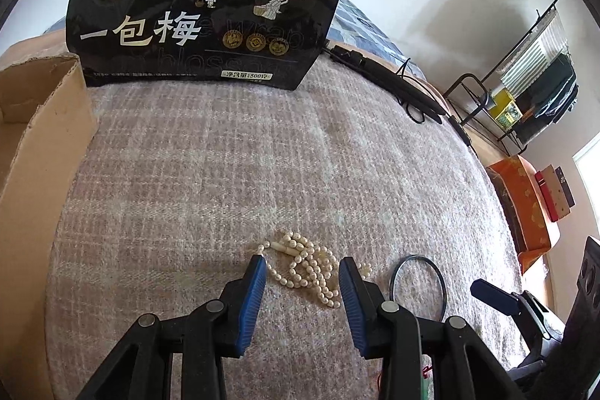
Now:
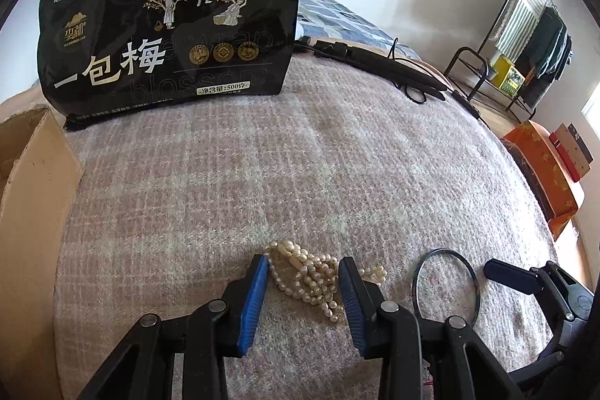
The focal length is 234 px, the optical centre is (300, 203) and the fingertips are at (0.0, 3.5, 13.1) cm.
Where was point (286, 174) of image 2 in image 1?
[295, 166]
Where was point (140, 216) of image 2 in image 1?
[156, 183]
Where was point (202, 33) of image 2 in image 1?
[241, 19]
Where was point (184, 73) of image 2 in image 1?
[214, 53]
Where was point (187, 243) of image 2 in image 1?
[200, 214]
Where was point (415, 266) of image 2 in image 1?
[394, 266]
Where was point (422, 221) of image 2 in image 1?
[405, 228]
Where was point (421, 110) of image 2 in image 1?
[418, 130]
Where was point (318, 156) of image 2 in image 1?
[324, 156]
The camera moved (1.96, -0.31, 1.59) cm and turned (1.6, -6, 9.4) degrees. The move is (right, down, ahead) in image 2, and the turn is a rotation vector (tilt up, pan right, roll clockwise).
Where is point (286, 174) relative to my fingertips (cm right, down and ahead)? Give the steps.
Match in image 1: (295, 166)
Lens distortion: small
Corrected for the turn = (295, 166) rotated by (-1.6, 6, -9.4) degrees = (314, 172)
Parallax in x = 314 - 286 = 28 px
Pixels from centre = 314 - 300 = 14 px
Depth = (focal length × move right - pixels from centre × move ahead) / parallax = (234 × 1.96 - 14 × 1.59) / 28 = (458.64 - 22.26) / 28 = 436.38 / 28 = 15.6 cm
Right of the camera = (x - centre x) × depth / focal length = (286 - 300) × 15.6 / 234 = -0.9 cm
Down from the camera = (y - centre y) × depth / focal length = (174 - 203) × 15.6 / 234 = -1.9 cm
From the fingertips = (right, down, depth) - fingertips = (-0.9, -1.9, 15.6) - (0.0, 3.5, 13.1) = (-0.9, -5.4, 2.5) cm
If I closed now, would that point be between the fingertips? no
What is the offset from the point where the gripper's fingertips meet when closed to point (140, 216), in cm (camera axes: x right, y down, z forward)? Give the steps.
Match in image 1: (156, 183)
Lens distortion: too large to triangulate
Depth by eye ≈ 11.4 cm
Right of the camera ≈ -9.5 cm
Down from the camera ≈ 0.8 cm
From the fingertips = (right, down, depth) - fingertips = (-9.5, 0.8, 11.4) - (0.0, 3.5, 13.1) = (-9.5, -2.7, -1.7) cm
If I closed now, would that point be between the fingertips? no
